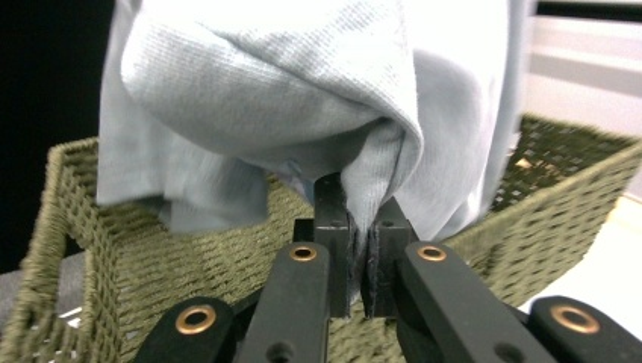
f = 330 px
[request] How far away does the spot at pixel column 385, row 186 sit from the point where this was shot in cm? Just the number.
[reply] 8.9
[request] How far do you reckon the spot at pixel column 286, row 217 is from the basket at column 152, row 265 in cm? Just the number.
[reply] 13.7
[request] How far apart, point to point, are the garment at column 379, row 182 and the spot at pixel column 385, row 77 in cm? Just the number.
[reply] 2.7
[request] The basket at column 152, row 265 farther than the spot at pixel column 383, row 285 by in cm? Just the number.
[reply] 22.7
